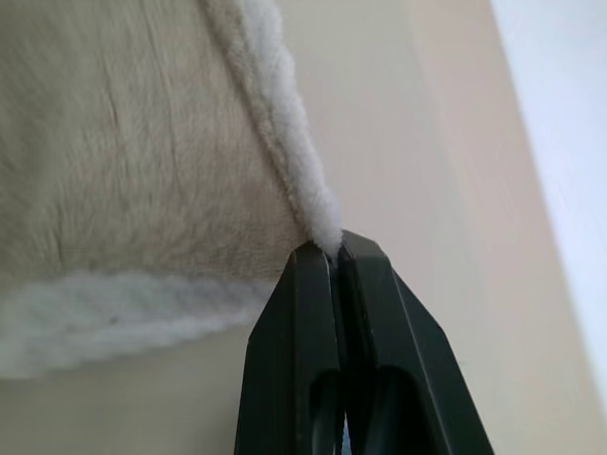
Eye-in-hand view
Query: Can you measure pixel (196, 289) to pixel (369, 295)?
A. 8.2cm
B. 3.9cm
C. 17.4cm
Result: B
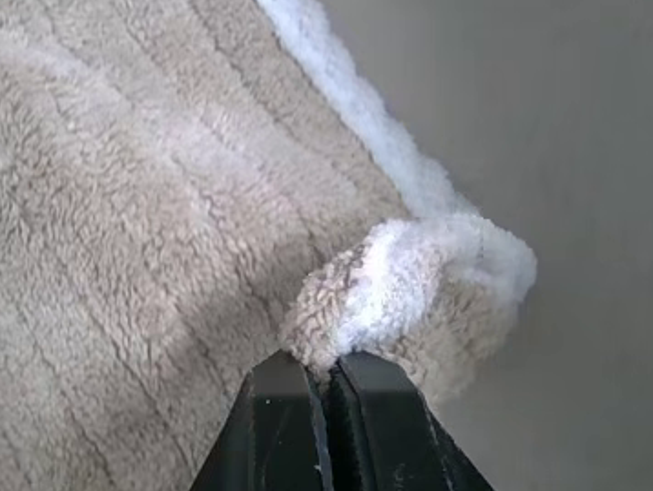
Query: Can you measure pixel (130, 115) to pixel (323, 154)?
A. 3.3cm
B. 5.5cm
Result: A
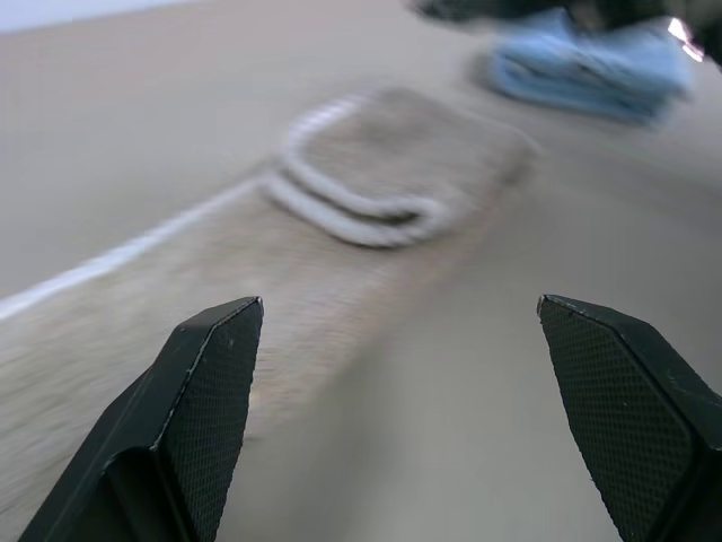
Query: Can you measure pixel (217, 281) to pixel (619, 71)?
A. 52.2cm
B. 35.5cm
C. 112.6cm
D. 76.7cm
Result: B
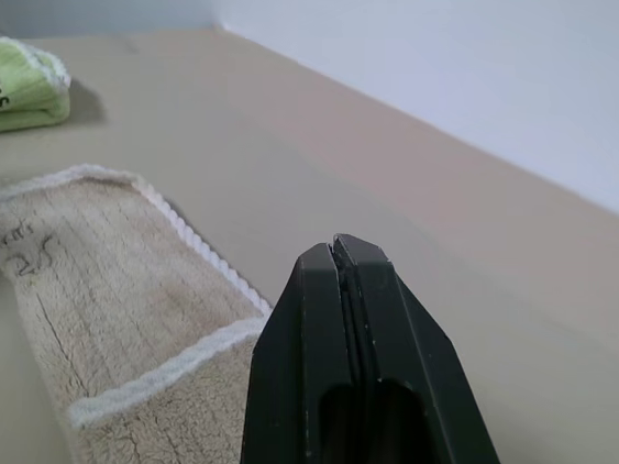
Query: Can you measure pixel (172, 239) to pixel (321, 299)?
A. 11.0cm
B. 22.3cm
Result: B
